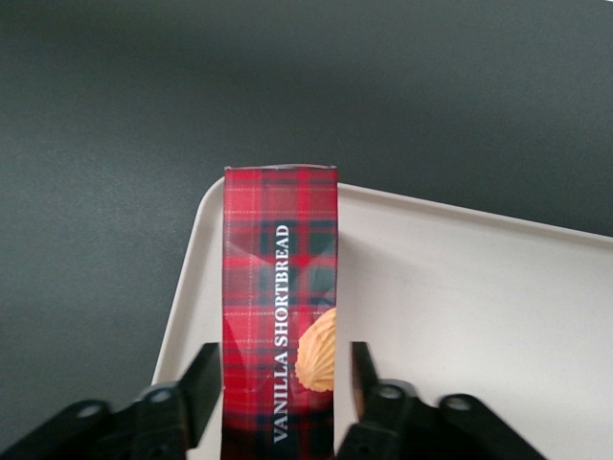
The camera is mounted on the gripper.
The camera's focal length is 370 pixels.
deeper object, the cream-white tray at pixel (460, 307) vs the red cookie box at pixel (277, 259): The cream-white tray.
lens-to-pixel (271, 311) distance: 5 inches.
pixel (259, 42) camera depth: 10 inches.
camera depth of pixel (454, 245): 9 inches.
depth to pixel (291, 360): 5 inches.
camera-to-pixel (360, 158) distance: 9 inches.
